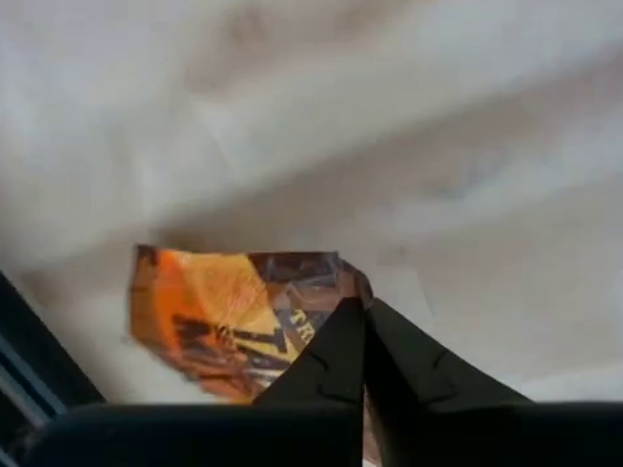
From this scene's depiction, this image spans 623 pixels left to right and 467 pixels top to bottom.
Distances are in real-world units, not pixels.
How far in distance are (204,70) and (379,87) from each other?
6.3cm

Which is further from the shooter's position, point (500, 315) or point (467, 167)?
point (500, 315)

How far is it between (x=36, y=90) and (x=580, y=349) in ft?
0.834

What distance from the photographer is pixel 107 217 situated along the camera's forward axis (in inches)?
7.28

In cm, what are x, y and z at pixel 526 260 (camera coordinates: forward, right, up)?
(17.1, 8.8, -1.1)

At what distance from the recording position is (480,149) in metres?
0.153

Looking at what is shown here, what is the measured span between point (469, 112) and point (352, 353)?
0.109m

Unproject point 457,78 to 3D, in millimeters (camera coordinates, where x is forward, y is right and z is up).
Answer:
(143, 50, 53)

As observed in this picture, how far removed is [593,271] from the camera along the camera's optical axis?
0.169 meters

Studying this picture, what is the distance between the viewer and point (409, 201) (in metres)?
0.166

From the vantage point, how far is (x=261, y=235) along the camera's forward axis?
18.0 cm

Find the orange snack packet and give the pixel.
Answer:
[239,318]

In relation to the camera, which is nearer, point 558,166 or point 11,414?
point 558,166

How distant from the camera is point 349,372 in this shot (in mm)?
66

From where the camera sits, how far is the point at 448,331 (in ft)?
0.630

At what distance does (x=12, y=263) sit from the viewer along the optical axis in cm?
20.3

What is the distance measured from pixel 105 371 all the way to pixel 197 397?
52 millimetres

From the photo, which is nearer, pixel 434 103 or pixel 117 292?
pixel 434 103
